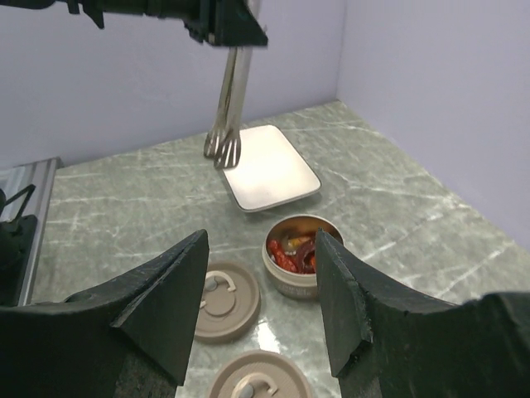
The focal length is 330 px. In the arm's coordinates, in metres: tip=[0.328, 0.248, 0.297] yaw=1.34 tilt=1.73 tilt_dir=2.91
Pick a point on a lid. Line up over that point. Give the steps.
Lid: at (230, 303)
Where the gripper would land: below the picture
Gap right in the picture ≈ -0.063 m
Gap up in the picture ≈ 0.129 m
Picture right, in the arm's axes = (cos(yaw), sin(yaw)) = (cos(1.34), sin(1.34)) = (0.229, 0.973)
Picture up, in the arm's axes = (-sin(yaw), cos(yaw)) = (-0.973, 0.229)
Move = gap right * picture right + gap up * picture up = -0.063 * (0.229, 0.973) + 0.129 * (-0.973, 0.229) = (-0.140, -0.032) m
New position = tip + move = (0.328, 0.248) + (-0.140, -0.032) = (0.188, 0.216) m
Distance to move = sqrt((-0.140)^2 + (-0.032)^2) = 0.144 m
Lined up already (within 0.02 m)? 0.144 >= 0.02, so no
